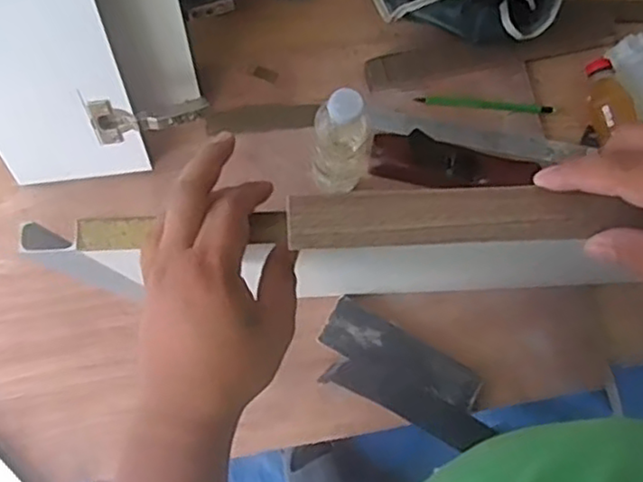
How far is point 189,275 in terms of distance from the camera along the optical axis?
0.347 meters

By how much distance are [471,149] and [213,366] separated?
1.724 feet

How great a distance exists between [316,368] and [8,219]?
1.265 ft

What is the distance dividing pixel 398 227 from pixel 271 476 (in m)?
1.042

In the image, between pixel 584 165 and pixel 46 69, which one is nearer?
pixel 584 165

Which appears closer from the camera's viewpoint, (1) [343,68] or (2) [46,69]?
(2) [46,69]

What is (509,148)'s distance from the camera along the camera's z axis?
0.799 metres

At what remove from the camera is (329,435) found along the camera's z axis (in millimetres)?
707

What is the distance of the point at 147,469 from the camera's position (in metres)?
0.341

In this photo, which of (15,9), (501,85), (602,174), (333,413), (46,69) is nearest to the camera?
(602,174)

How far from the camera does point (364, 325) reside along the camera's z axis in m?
0.726

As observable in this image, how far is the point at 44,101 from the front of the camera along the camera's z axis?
0.665 meters

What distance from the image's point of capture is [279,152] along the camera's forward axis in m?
0.782

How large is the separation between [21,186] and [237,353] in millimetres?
522

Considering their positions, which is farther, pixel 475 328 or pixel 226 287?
pixel 475 328

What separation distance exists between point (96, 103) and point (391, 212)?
435mm

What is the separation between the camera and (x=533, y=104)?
2.693 ft

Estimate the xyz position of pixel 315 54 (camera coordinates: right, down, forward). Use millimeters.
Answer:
(-7, -235, 844)

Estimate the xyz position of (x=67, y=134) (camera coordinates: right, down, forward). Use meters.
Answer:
(-0.264, -0.112, 0.698)

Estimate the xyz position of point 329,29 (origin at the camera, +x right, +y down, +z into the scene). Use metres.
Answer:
(0.010, -0.270, 0.853)

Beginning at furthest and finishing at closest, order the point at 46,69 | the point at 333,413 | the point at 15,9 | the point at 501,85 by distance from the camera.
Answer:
1. the point at 501,85
2. the point at 333,413
3. the point at 46,69
4. the point at 15,9

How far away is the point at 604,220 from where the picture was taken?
13.81 inches

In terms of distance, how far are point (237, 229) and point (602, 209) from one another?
0.629 feet
